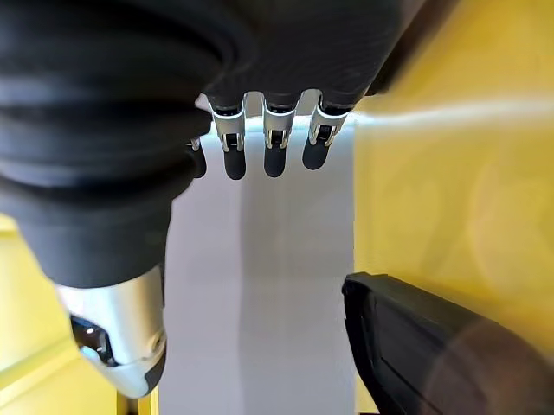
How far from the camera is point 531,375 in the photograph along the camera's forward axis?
0.125 metres

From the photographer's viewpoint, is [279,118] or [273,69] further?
[279,118]

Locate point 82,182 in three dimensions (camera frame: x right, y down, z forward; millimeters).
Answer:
(-34, -7, 51)

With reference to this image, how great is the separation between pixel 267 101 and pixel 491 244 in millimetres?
163

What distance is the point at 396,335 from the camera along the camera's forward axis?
197mm

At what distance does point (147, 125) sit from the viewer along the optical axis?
50 mm

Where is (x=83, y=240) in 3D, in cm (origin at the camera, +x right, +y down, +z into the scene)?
(-3.6, 0.4, 5.5)

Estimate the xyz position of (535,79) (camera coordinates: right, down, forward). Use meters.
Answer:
(0.141, -0.073, 0.140)

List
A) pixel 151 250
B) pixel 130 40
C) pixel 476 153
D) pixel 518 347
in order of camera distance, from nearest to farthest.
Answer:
pixel 130 40, pixel 151 250, pixel 518 347, pixel 476 153

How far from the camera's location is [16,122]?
1.71 inches

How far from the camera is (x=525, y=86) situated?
0.478 feet

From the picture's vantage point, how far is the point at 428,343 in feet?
0.550

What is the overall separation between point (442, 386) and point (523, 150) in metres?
0.142

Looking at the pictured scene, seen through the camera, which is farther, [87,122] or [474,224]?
[474,224]

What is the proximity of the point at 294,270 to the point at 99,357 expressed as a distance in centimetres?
44.5

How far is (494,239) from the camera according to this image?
0.555 feet

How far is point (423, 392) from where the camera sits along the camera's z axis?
0.582 ft

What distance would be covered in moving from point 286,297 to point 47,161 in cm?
48.9

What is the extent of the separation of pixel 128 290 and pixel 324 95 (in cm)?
9.4

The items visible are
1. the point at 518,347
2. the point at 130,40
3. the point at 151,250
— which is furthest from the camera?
the point at 518,347

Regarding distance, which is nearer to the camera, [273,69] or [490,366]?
[273,69]

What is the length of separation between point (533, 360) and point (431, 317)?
4.8cm

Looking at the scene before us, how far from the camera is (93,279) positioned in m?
0.062
